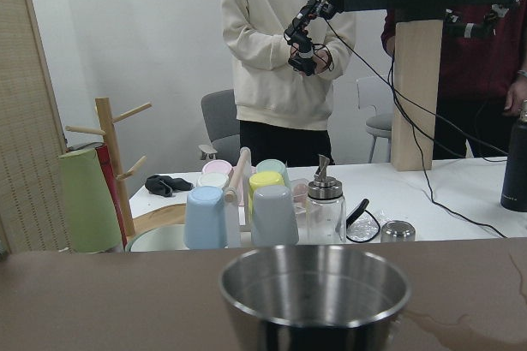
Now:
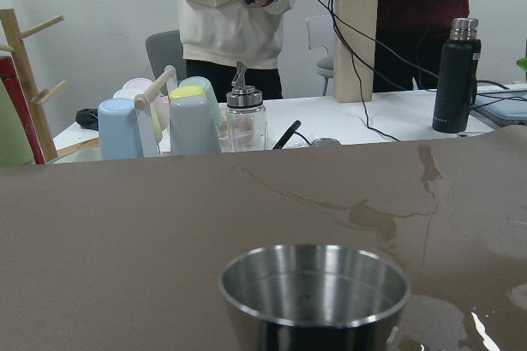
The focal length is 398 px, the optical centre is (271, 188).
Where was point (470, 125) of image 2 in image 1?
out of view
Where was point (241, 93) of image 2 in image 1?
[322, 186]
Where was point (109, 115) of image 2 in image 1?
[198, 204]
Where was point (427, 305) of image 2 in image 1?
out of view
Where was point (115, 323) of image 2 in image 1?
out of view
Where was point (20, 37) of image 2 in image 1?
[112, 122]
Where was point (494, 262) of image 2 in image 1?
out of view
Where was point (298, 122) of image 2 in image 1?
[366, 201]
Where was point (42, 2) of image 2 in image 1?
[109, 65]
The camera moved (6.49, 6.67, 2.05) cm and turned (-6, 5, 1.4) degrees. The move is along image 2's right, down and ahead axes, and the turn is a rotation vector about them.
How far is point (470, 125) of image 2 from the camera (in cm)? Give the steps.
Same point in image 1: out of view, so can't triangulate
Depth by eye: about 89.2 cm
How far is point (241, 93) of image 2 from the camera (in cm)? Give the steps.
Same point in image 1: (322, 186)
Lens distortion: small
With the camera's turn undone = (322, 186) rotated by (6, -5, -1.4) degrees = (287, 143)
Disparity in y = 143 - 93 = 50 px
Pixels from centre = 143 - 188 = -45 px
Depth = (focal length * move down - pixels from centre * move ahead) / disparity = (398 * 6.67 - (-45) * 2.05) / 50 = (2654.66 - (-92.25)) / 50 = 2746.91 / 50 = 54.9 cm
